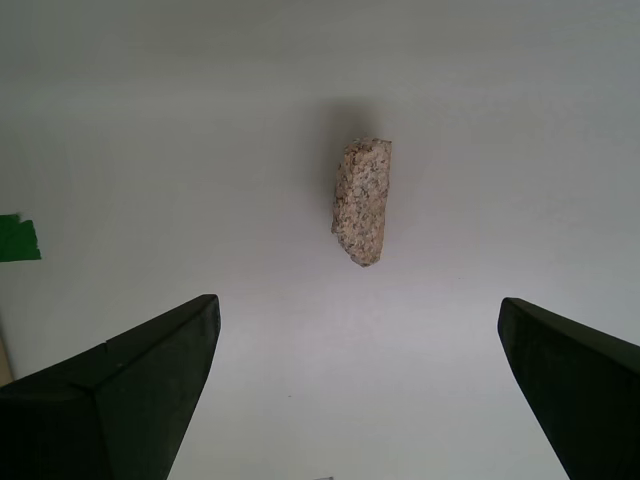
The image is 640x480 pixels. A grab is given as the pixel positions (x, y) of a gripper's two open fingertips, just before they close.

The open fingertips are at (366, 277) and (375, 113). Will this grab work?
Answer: Yes

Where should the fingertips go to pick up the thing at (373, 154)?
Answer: [[307, 201], [401, 199]]

